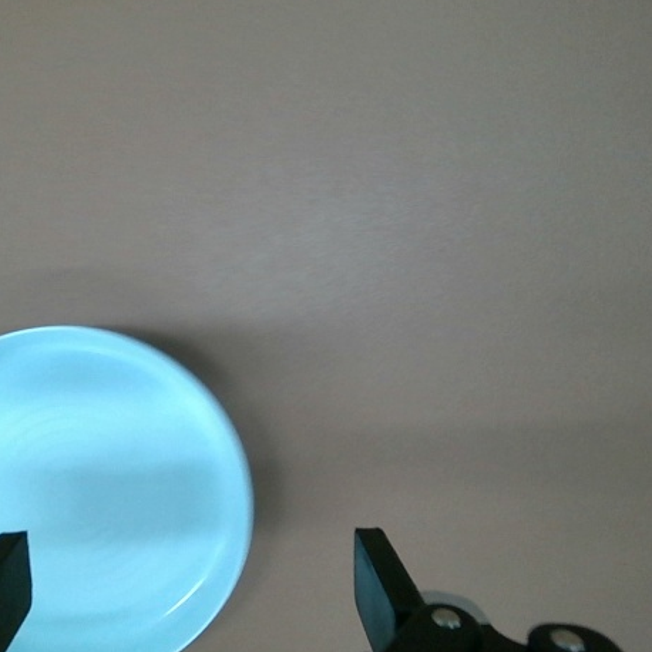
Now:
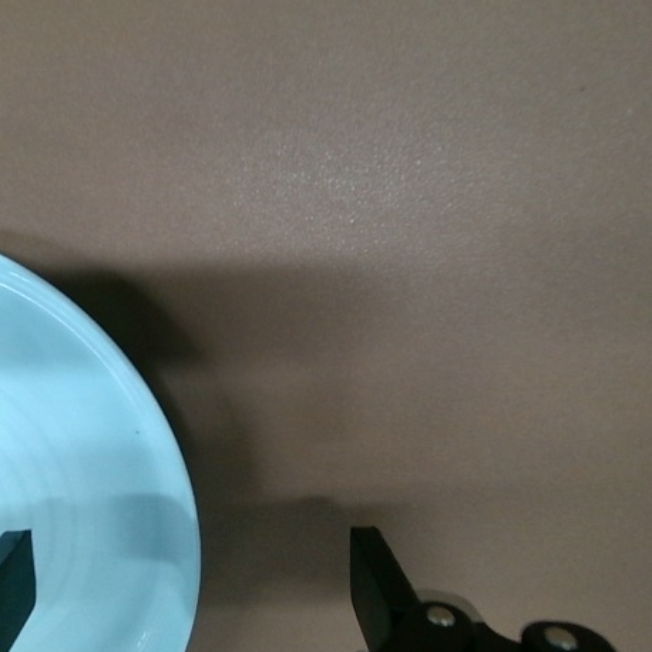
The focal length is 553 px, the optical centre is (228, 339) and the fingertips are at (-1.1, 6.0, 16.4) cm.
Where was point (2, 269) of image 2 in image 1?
[119, 348]
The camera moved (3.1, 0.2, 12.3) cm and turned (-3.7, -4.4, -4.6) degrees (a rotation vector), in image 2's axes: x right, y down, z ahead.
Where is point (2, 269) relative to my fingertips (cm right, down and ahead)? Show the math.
Match in image 1: (119, 348)
Lens distortion: small
Corrected for the turn = (119, 348) rotated by (3.7, 4.4, 4.6) degrees = (163, 305)
Shift in x = 163 - 2 = 161 px
Pixels from centre = 163 - 228 = -65 px
Depth = (focal length * move right - pixels from centre * move ahead) / shift = (553 * 3.1 - (-65) * 12.3) / 161 = (1714.3 - (-799.5)) / 161 = 2513.8 / 161 = 15.6 cm
Right of the camera = (x - centre x) * depth / focal length = (2 - 228) * 15.6 / 553 = -6.4 cm
Down from the camera = (y - centre y) * depth / focal length = (269 - 339) * 15.6 / 553 = -2.0 cm
Offset = (right, down, depth) - fingertips = (-6.4, -2.0, 15.6) - (-1.1, 6.0, 16.4) = (-5.3, -8.0, -0.8) cm
Would closing now pinch that exact spot? no
